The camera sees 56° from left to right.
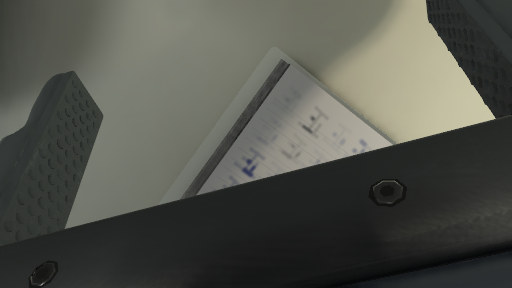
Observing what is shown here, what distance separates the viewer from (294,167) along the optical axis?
0.33 metres

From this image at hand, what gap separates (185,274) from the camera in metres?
0.06

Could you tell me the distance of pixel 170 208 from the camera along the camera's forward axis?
73 mm

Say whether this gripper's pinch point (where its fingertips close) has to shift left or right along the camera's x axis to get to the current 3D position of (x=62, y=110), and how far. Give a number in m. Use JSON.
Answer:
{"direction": "left", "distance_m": 0.055}

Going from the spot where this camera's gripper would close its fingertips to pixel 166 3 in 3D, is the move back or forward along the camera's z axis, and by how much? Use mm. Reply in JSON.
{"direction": "forward", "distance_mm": 144}

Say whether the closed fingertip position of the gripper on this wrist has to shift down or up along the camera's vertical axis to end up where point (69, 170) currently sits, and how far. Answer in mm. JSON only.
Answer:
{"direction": "down", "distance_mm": 39}

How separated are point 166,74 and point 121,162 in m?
0.06

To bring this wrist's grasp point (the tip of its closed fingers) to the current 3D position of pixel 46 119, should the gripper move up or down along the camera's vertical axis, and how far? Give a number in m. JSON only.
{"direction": "down", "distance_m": 0.025}

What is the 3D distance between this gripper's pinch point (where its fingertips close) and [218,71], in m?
0.16

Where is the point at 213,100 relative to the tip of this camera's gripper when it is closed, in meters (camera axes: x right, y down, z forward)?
(-0.025, 0.003, 0.162)

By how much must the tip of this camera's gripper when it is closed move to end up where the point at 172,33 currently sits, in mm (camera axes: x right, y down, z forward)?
(-49, -38, 148)

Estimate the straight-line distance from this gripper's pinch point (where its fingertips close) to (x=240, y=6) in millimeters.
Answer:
164

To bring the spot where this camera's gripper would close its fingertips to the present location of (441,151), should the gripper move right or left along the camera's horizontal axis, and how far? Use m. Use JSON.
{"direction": "right", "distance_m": 0.028}

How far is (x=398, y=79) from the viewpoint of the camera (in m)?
0.34

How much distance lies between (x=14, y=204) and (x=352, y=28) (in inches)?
10.29

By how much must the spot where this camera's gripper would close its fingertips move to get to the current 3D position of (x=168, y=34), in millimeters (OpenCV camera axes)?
(-51, -37, 148)

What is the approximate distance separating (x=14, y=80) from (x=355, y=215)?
0.916 feet

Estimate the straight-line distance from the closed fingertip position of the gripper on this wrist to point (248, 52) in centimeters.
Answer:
16.3

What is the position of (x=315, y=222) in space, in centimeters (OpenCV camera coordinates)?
(0.8, 1.0, 6.2)

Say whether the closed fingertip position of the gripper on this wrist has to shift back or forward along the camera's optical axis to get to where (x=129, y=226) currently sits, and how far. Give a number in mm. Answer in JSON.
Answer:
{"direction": "back", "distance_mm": 80}
